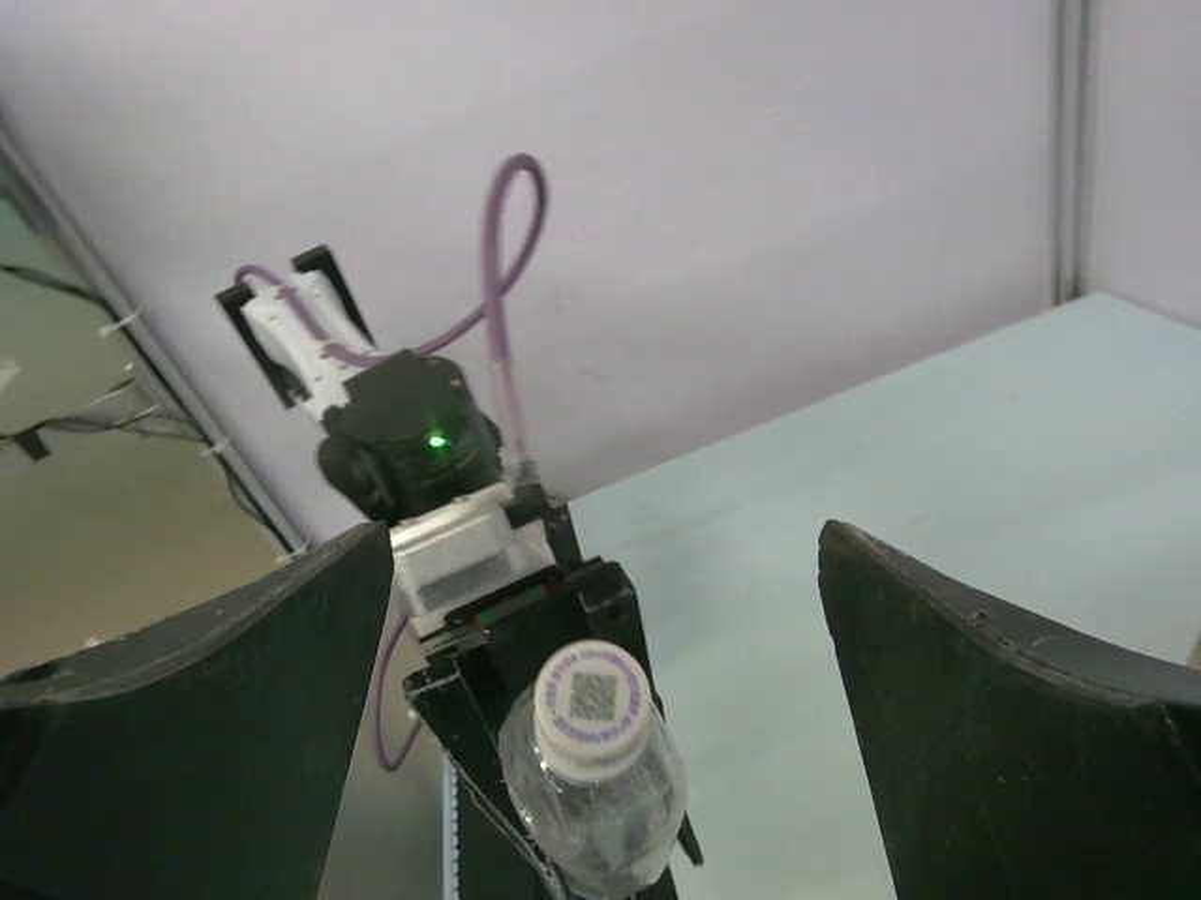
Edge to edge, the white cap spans 0.030 metres.
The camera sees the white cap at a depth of 0.191 metres.
